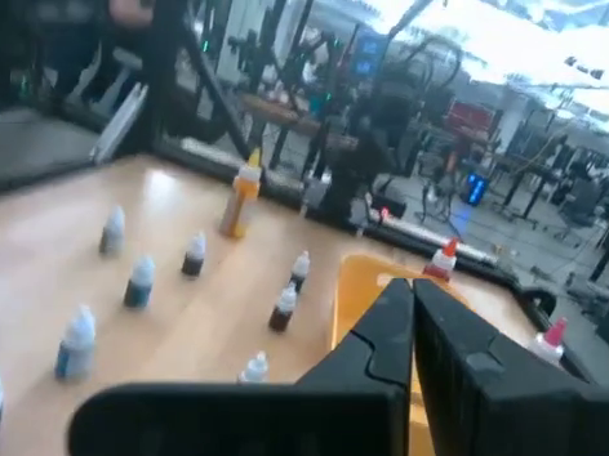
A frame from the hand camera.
1. Looking through the camera, which side of the red-labelled dropper bottle near column 547, row 343 does the small food coloring bottle near column 74, row 361 not sit on, right or left?
a: right
b: left
a: right
2. Keeping the red-labelled dropper bottle near column 547, row 343 visible while masking the small food coloring bottle near column 74, row 361, from which side of the image should a card slide in: right or left?
a: left
b: right
a: left
